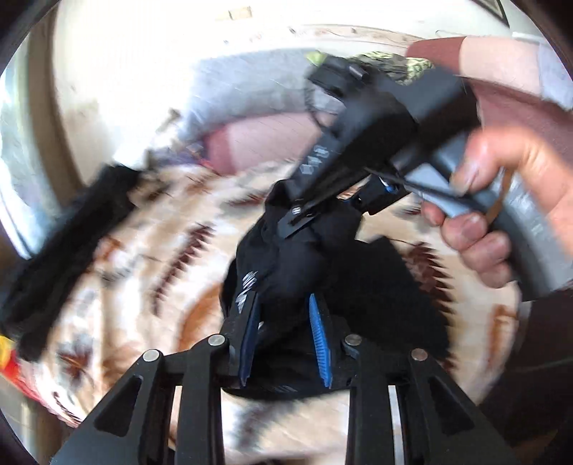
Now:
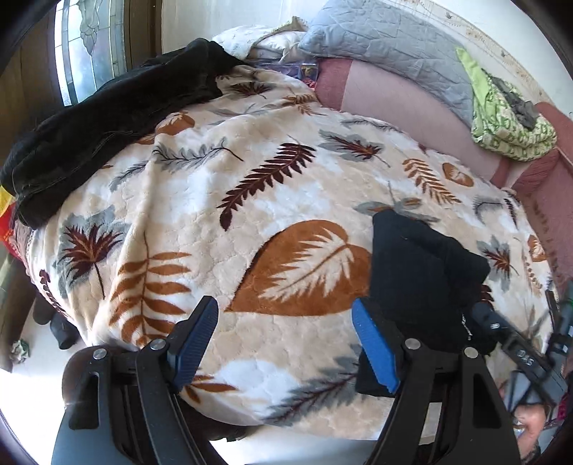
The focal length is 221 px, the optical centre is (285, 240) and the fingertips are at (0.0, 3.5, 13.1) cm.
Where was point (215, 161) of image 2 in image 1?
[141, 270]
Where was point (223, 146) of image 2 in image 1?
[144, 255]
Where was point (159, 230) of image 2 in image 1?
[117, 333]
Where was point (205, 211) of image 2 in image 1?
[143, 309]
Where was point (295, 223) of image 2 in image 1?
[206, 290]
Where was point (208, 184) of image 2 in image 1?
[141, 289]
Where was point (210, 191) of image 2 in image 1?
[143, 294]
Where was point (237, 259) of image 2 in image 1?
[170, 333]
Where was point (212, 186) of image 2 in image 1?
[144, 289]
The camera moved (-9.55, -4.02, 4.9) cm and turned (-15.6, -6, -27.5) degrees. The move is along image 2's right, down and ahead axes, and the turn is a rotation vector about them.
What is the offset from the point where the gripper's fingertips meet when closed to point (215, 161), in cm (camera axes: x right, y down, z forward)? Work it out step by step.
Same point in image 1: (141, 270)
Lens distortion: too large to triangulate
Estimated depth ≈ 27.8 cm
Right of the camera ≈ -9.5 cm
Down from the camera ≈ -10.8 cm
From the fingertips = (right, down, depth) - fingertips = (-9.5, -10.8, 27.8) - (0.0, 3.5, 13.1) = (-9.5, -14.3, 14.7) cm
Between the fingers? no
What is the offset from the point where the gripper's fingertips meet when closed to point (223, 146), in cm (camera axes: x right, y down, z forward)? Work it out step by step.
Same point in image 1: (144, 255)
Lens distortion: too large to triangulate
Estimated depth ≈ 29.5 cm
Right of the camera ≈ -9.1 cm
Down from the camera ≈ -13.8 cm
From the fingertips = (right, down, depth) - fingertips = (-9.1, -13.8, 29.5) - (0.0, 3.5, 13.1) = (-9.1, -17.3, 16.4) cm
Between the fingers? no
